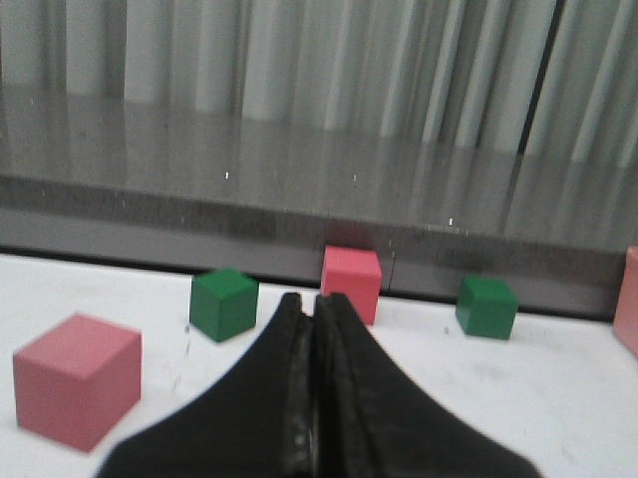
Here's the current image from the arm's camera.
Q: I'm curious how wide the green cube @ [222, 294] is.
A: Somewhere near 6.3 centimeters.
Q: I'm curious how wide the pink cube @ [78, 373] is.
A: Somewhere near 9.2 centimeters.
Q: I need to know which is nearer the camera, the pink cube @ [78, 373] or the green cube @ [222, 294].
A: That's the pink cube.
